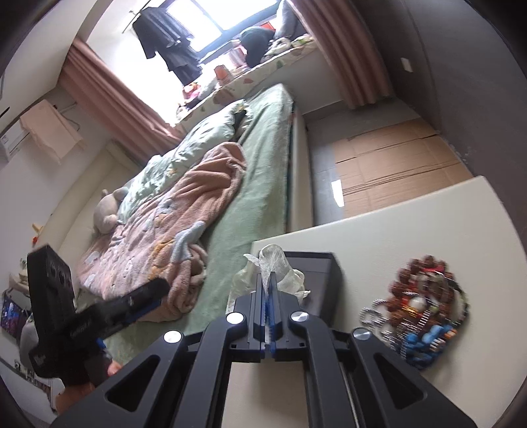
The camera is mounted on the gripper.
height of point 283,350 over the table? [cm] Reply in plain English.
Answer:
It's 17.9 centimetres up.
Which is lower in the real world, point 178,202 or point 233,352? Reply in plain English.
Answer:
Point 178,202 is lower.
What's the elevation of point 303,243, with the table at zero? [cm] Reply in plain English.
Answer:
Its height is 0.0 centimetres.
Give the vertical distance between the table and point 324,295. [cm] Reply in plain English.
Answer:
Its height is 5.5 centimetres.
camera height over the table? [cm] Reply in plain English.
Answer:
It's 25.3 centimetres up.
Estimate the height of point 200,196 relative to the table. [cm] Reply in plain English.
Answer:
Its height is 5.0 centimetres.
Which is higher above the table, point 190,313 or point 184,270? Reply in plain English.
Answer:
It's point 184,270.
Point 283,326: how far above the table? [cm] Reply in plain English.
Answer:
Its height is 17.4 centimetres.
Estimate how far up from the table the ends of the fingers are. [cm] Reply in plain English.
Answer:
The drop is 15.1 centimetres.
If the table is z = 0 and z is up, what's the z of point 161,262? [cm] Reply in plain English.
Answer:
It's 7.4 centimetres up.
